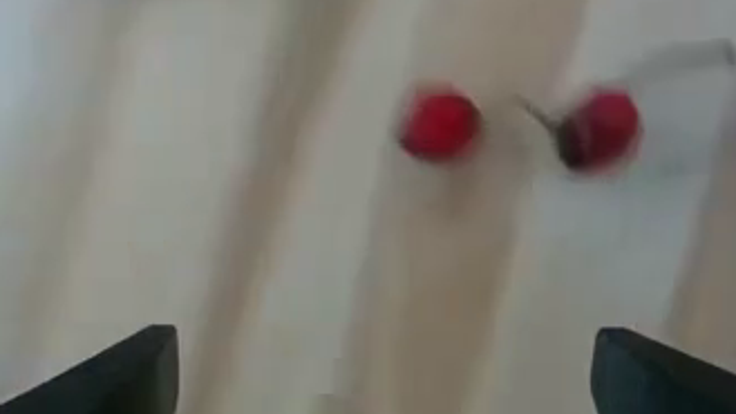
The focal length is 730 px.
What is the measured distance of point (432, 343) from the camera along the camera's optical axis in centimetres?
21.2

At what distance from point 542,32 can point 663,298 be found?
0.081m

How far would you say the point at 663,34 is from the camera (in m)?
0.206

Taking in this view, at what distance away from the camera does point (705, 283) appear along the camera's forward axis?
7.86 inches

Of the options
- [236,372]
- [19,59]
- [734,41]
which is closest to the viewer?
[734,41]

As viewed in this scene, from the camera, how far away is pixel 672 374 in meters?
0.089

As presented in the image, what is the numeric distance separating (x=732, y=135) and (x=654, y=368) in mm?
131

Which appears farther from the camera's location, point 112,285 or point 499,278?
point 112,285

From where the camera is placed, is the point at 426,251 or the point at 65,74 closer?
the point at 426,251

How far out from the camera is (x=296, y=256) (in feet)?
0.726

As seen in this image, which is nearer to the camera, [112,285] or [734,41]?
[734,41]

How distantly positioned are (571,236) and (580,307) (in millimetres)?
20

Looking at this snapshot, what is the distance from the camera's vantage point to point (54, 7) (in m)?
0.242

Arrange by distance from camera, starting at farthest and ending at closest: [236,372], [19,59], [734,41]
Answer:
[19,59] > [236,372] > [734,41]

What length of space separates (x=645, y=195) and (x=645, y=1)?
54 millimetres

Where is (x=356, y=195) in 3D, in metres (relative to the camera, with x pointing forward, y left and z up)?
(0.219, 0.004, 0.003)

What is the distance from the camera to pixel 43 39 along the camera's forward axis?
0.243 meters

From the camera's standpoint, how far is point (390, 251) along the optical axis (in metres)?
0.216

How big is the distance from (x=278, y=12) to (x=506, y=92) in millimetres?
75

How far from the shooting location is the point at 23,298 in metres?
0.238

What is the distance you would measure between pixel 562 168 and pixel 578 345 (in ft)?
0.163

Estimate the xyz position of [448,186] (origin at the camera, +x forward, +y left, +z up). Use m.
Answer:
(0.214, -0.023, 0.006)

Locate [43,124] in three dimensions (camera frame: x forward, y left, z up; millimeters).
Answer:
(241, 111, 28)
